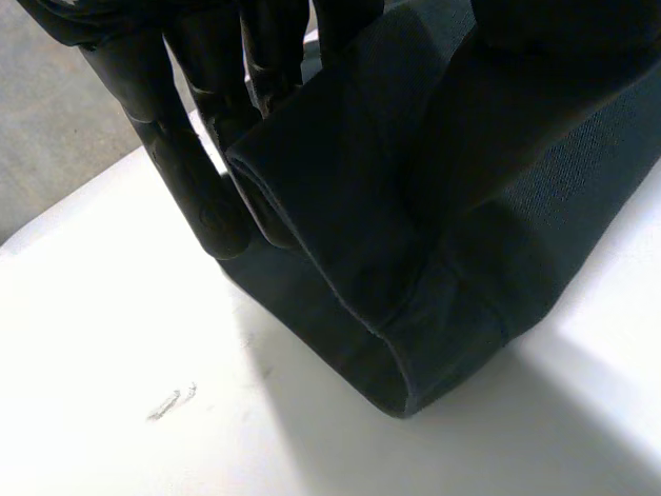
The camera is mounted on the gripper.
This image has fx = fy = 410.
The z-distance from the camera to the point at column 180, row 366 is 20 cm.
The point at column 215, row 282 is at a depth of 24 cm.
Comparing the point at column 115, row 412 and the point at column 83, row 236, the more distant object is the point at column 83, row 236.
